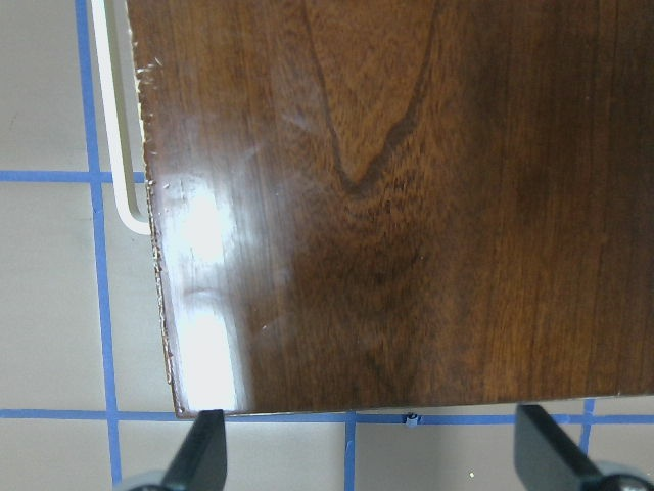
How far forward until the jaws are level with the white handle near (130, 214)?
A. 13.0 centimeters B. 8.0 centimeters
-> A.
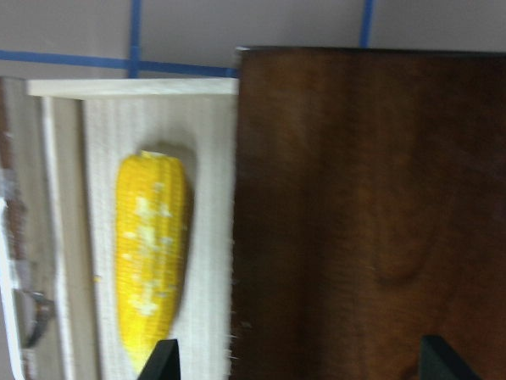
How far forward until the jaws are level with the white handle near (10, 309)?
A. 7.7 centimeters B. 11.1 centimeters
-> B.
